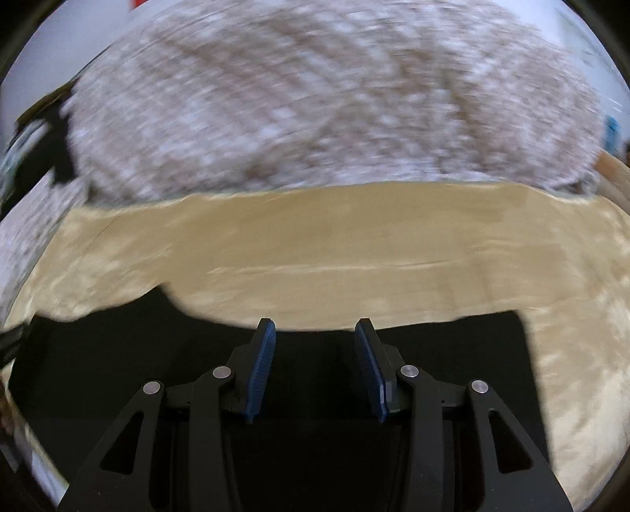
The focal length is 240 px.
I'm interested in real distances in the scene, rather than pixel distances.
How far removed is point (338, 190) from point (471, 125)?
0.282 metres

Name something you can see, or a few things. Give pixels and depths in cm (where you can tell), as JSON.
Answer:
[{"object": "pants", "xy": [452, 347]}, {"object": "gold sheet", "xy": [335, 244], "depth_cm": 24.8}]

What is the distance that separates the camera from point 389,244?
24.2cm

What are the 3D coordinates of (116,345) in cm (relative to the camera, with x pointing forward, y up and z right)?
(16.0, -7.5, -18.3)

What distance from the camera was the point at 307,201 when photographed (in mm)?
324

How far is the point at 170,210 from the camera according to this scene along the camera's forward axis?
352 mm

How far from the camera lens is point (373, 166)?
0.393m

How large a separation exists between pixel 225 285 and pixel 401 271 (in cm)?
16.5

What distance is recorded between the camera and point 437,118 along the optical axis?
315mm

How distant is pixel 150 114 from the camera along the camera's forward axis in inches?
12.96

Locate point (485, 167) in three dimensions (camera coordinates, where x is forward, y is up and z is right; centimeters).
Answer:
(35.9, 19.0, 33.8)

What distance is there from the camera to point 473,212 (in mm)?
260

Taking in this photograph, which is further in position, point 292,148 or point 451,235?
point 292,148

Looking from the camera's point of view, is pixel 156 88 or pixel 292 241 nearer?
pixel 292 241

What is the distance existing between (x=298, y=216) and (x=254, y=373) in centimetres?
24.0

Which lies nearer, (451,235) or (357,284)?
(357,284)

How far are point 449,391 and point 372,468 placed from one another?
0.055m

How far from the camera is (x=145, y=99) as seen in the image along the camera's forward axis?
0.313 metres
